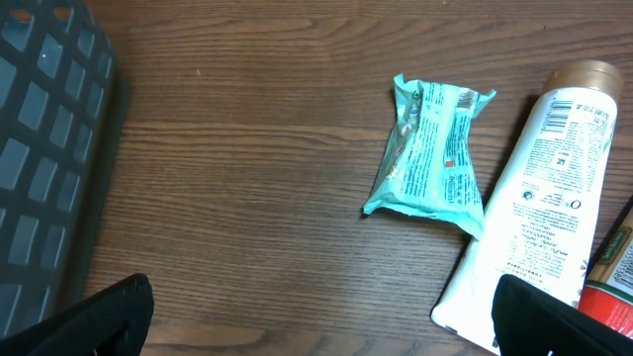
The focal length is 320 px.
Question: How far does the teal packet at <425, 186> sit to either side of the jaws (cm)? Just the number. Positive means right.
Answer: 7.4

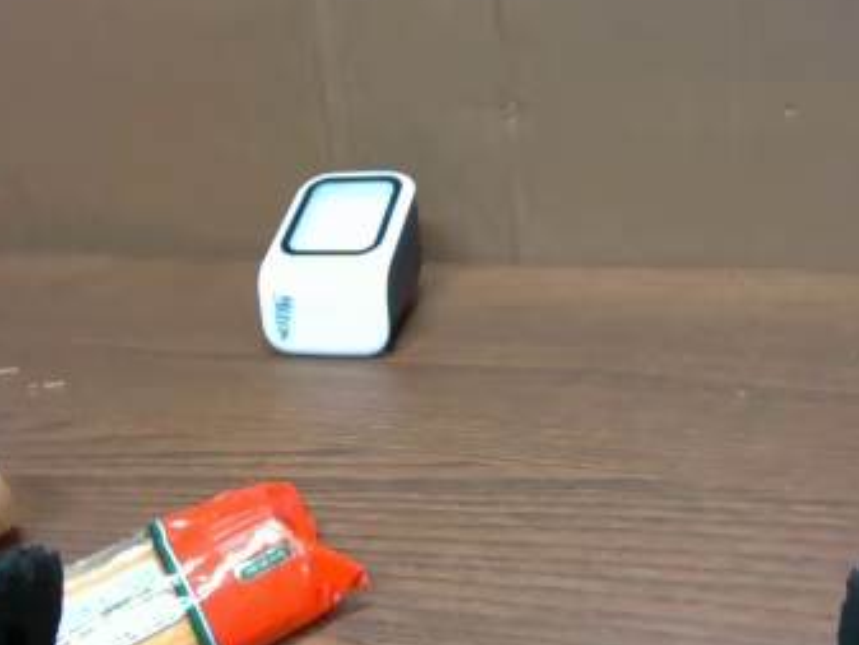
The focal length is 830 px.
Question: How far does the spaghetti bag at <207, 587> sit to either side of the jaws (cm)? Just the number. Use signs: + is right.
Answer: -9.5

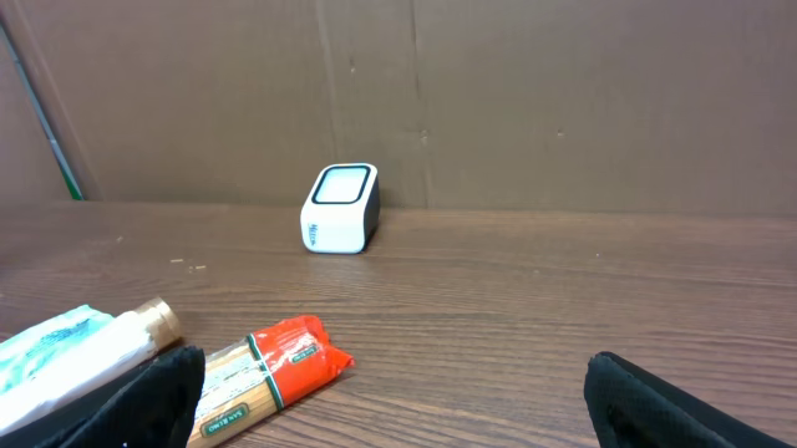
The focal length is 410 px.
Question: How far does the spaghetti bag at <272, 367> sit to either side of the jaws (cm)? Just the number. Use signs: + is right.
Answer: -9.7

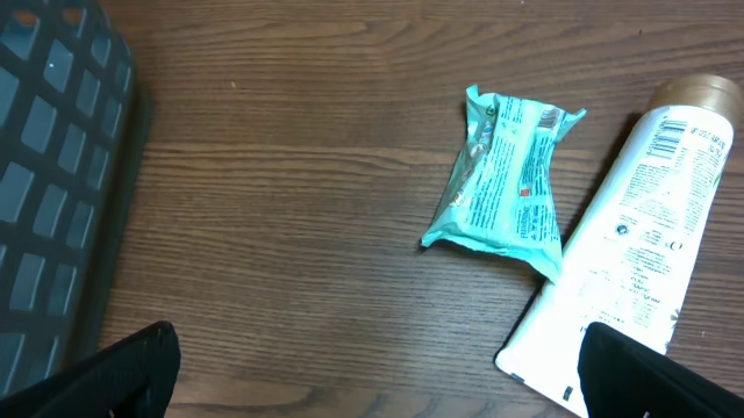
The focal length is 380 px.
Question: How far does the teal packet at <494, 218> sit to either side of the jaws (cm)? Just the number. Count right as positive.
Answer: 7.0

